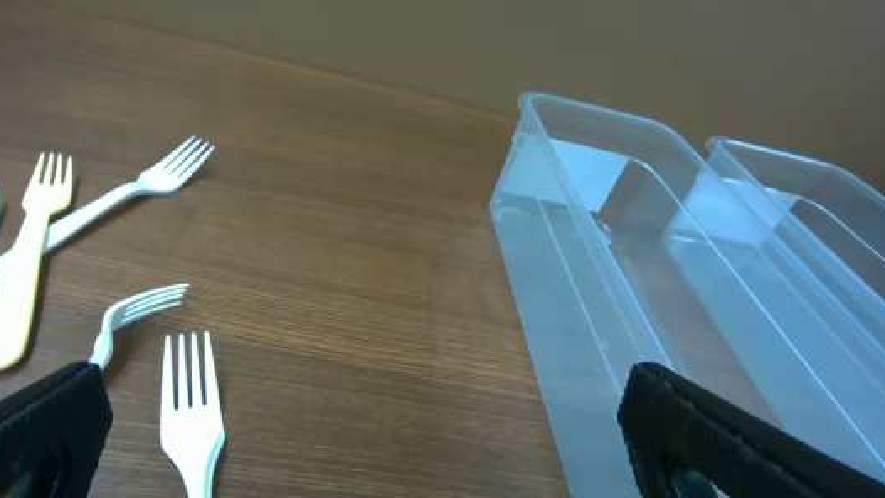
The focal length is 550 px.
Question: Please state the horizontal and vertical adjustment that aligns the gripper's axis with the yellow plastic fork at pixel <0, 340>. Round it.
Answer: In the gripper's own frame, pointing the fingers straight at the yellow plastic fork at pixel <0, 340> calls for a shift of 17 centimetres to the left and 10 centimetres down.

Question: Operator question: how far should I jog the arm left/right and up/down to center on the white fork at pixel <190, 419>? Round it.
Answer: About 8 centimetres to the left and 12 centimetres down.

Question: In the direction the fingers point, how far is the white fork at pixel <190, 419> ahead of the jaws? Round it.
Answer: Looks like 10 centimetres.

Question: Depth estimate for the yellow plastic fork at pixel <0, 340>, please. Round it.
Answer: I'd say 25 centimetres.

